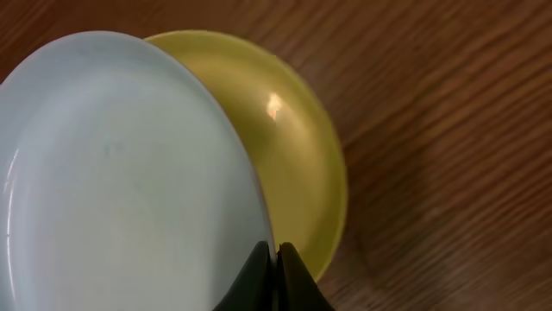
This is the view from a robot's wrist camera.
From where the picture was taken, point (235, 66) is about 18.0 centimetres away.
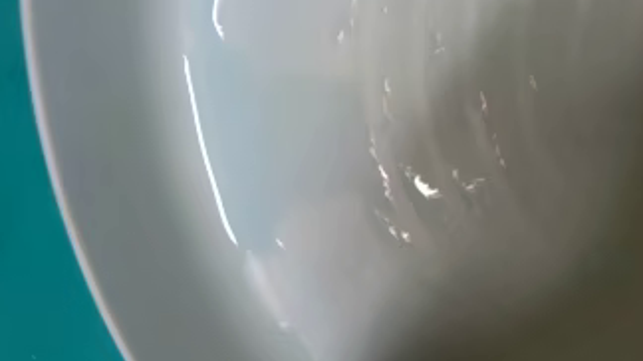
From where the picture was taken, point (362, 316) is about 9.4 centimetres away.
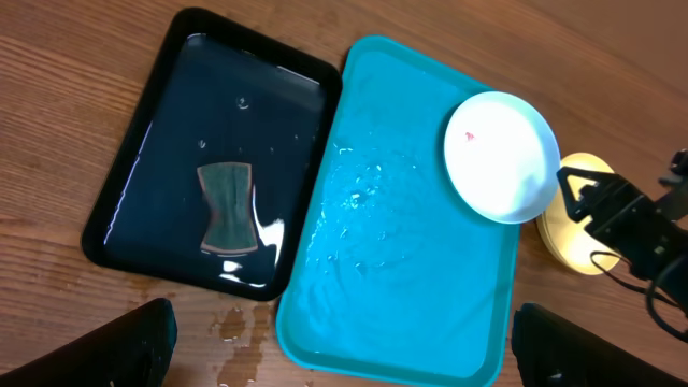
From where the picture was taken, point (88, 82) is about 34.3 centimetres away.
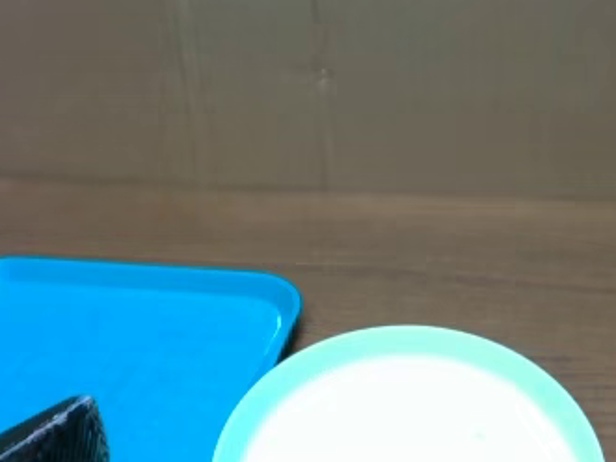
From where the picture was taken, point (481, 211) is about 58.2 centimetres away.
